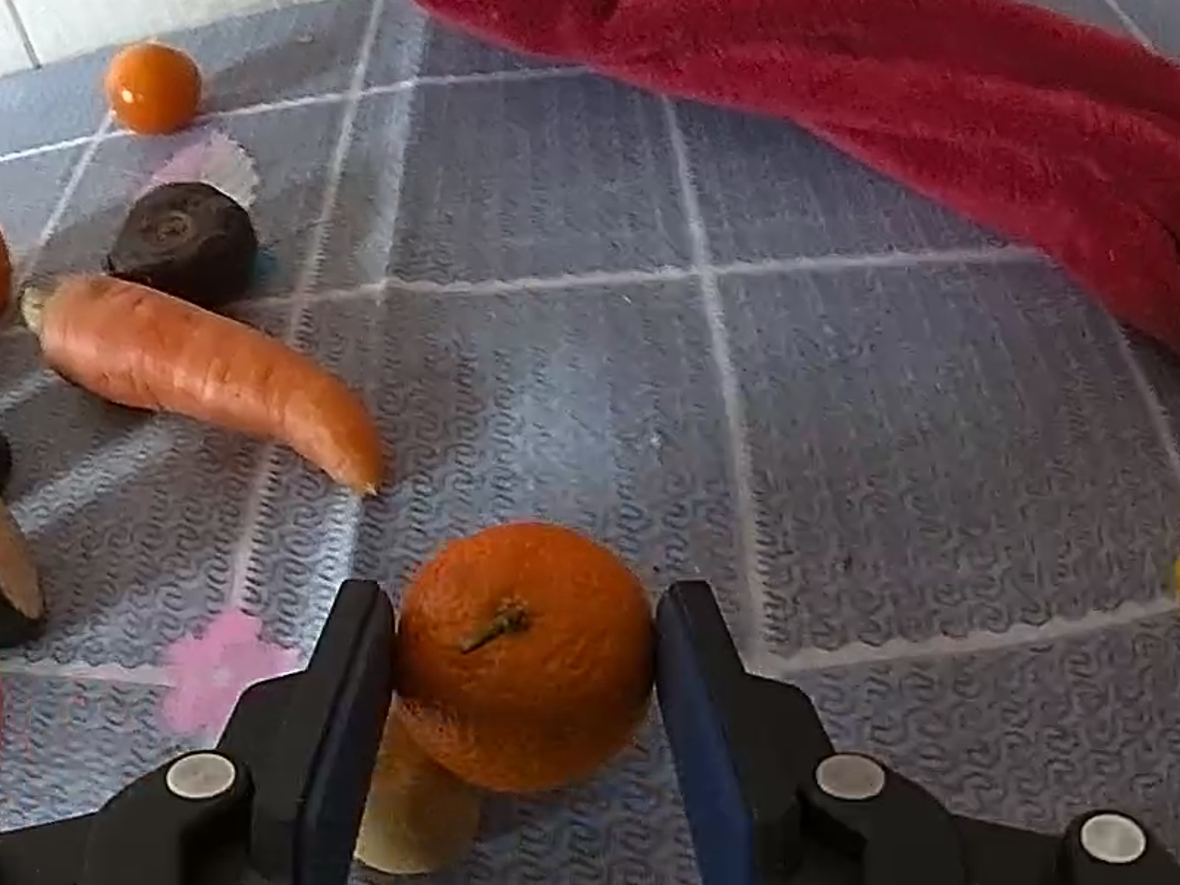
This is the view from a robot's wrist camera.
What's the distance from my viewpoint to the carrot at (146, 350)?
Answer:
That's 0.196 meters.
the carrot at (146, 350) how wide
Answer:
Around 0.024 meters, I'd say.
